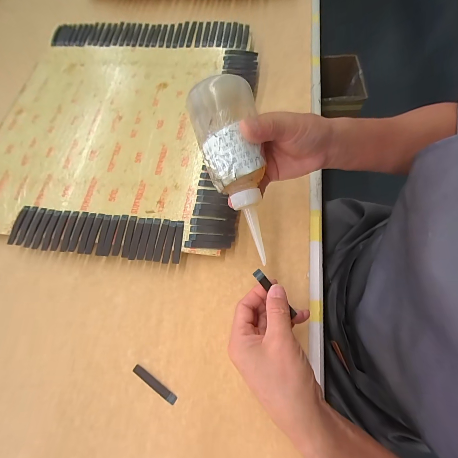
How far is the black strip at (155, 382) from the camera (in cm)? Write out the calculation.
Edges: (134, 366), (175, 402)
Actual span ≈ 6.2 cm
Span in pixels = sqrt((175 - 134)^2 + (402 - 366)^2) = 55 px
Focal length ≈ 270 px
Distance = focal length * actual span / span in pixels = 270 * 6.2 / 55 = 30.4 cm
